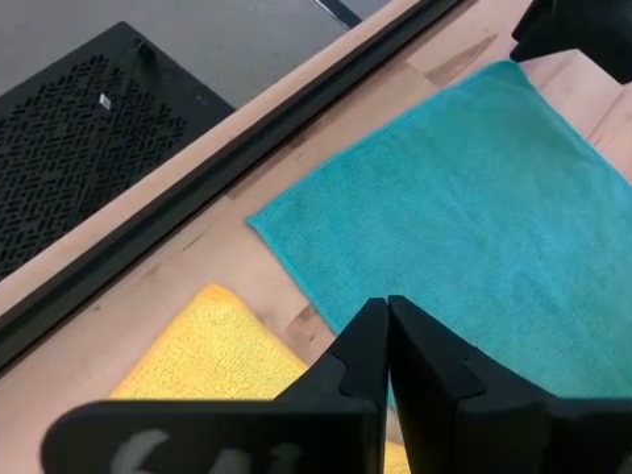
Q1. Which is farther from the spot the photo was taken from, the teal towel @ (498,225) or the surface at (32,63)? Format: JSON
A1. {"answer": "surface at (32,63)"}

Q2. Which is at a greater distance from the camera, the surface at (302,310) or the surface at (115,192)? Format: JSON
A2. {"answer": "surface at (115,192)"}

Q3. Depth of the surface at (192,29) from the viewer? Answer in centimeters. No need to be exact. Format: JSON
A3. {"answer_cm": 143}

